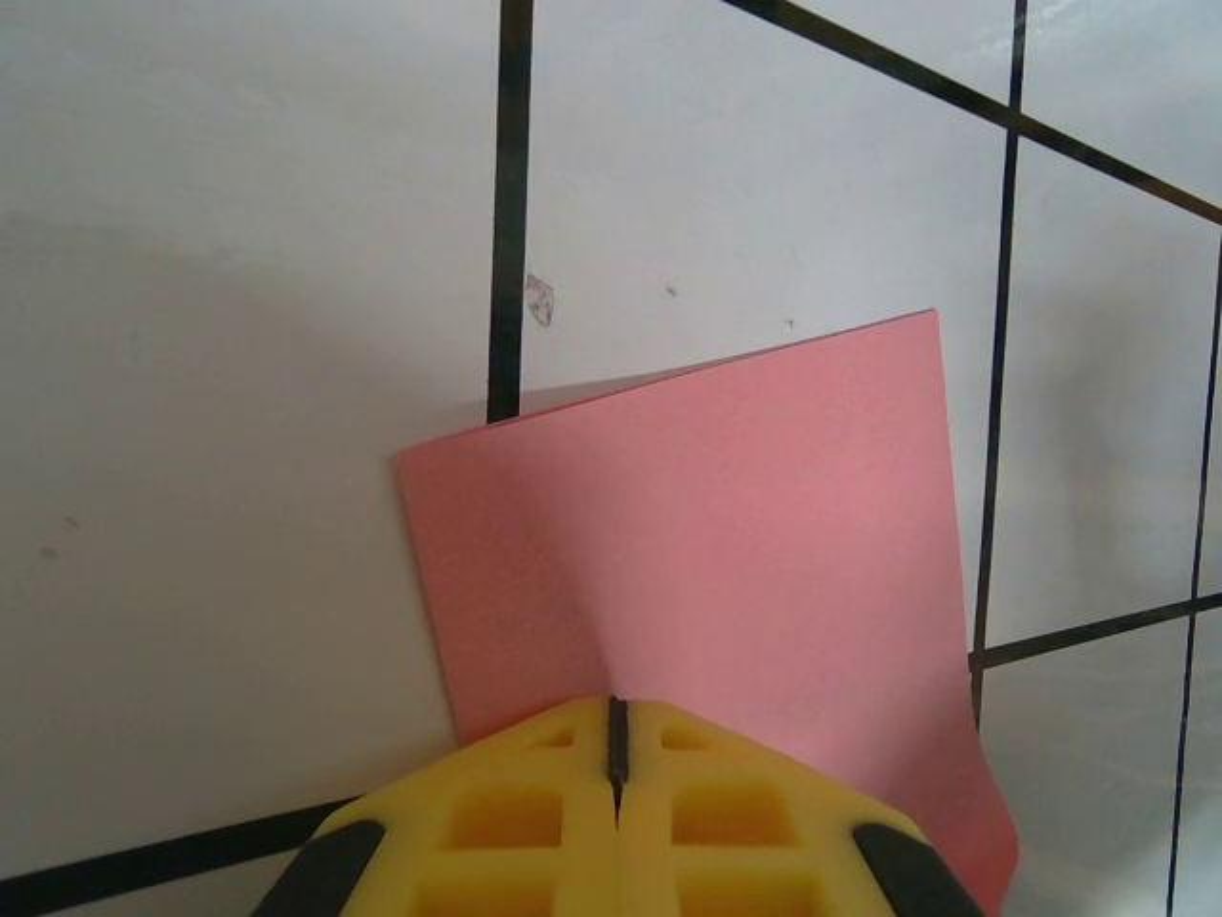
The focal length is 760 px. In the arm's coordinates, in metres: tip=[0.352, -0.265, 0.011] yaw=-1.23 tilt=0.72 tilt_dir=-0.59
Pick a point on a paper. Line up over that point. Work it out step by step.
Paper: at (707, 516)
Spot straight below the gripper: (606, 731)
Offset right in the picture ≈ 0.017 m
Offset up in the picture ≈ 0.026 m
Picture right, in the arm's axes = (cos(yaw), sin(yaw)) = (cos(-1.23), sin(-1.23)) = (0.334, -0.942)
Picture up, in the arm's axes = (-sin(yaw), cos(yaw)) = (0.942, 0.334)
Move = offset right · picture right + offset up · picture up = 0.017 · (0.334, -0.942) + 0.026 · (0.942, 0.334) = (0.030, -0.007) m
Target = tip + move = (0.352, -0.265) + (0.030, -0.007) = (0.382, -0.272) m
Distance to move = √(0.030² + (-0.007)²) = 0.031 m
Lined up to begin with (within 0.02 m)? 0.031 ≥ 0.02, so no
